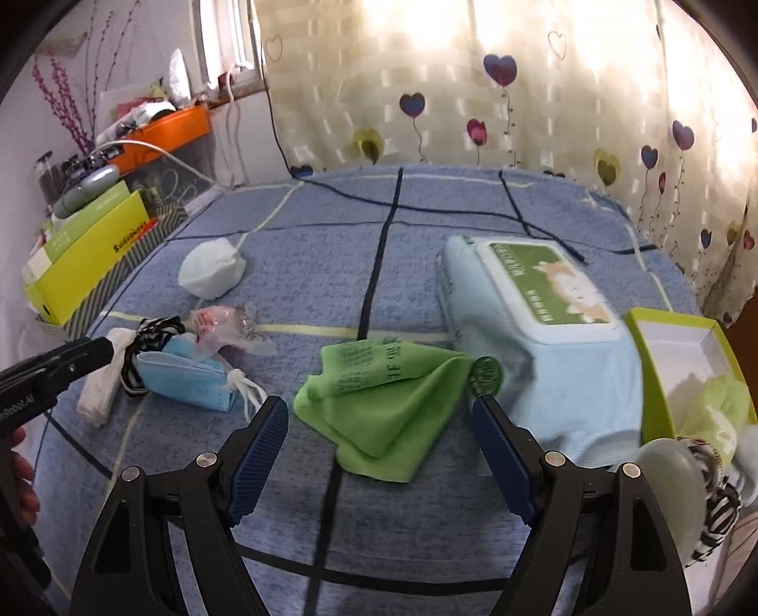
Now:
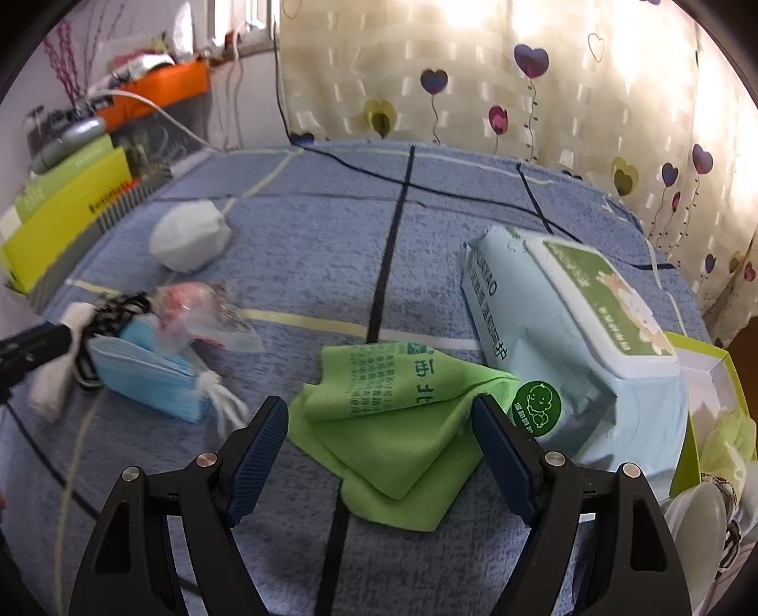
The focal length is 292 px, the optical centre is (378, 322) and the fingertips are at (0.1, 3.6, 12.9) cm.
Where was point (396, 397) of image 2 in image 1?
[372, 376]
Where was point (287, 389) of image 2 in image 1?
[296, 381]
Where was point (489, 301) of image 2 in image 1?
[449, 299]
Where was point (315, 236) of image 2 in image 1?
[315, 261]
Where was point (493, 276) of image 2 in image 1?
[451, 278]
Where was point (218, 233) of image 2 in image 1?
[235, 265]
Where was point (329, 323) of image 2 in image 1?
[328, 330]
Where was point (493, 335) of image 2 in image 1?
[453, 325]
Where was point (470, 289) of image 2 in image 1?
[441, 292]
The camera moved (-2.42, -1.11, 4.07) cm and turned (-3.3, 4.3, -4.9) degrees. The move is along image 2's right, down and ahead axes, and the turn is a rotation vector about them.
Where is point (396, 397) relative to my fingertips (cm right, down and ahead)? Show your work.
Match in image 1: (372, 376)
Lens distortion: small
Corrected for the turn = (372, 376) rotated by (3.3, -4.3, 4.9) degrees = (346, 357)
Parallax in x = 346 − 396 = -50 px
Pixels from centre = 346 − 378 = -32 px
Depth = (focal length × move right − pixels from centre × move ahead) / parallax = (292 × (-2.42) − (-32) × 4.07) / (-50) = (-706.64 − (-130.24)) / (-50) = -576.4 / (-50) = 11.5 cm
Right of the camera ≈ 0.8 cm
Down from the camera ≈ 3.1 cm
Offset = (right, down, depth) − fingertips = (0.8, 3.1, 11.5) − (0.1, 3.6, 12.9) = (0.7, -0.5, -1.4) cm
Between the fingers? yes
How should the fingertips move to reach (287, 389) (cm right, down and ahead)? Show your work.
Match in image 1: (296, 381)
Lens distortion: small
Corrected for the turn = (296, 381) rotated by (3.3, -4.3, 4.9) degrees = (269, 357)
Parallax in y = 357 − 389 = -32 px
Pixels from centre = 357 − 322 = 35 px
Depth = (focal length × move down − pixels from centre × move ahead) / parallax = (292 × (-1.11) − 35 × 4.07) / (-32) = (-324.12 − 142.45) / (-32) = -466.57 / (-32) = 14.6 cm
Right of the camera ≈ -4.8 cm
Down from the camera ≈ 3.6 cm
Offset = (right, down, depth) − fingertips = (-4.8, 3.6, 14.6) − (0.1, 3.6, 12.9) = (-4.9, 0.0, 1.7) cm
Between the fingers? no
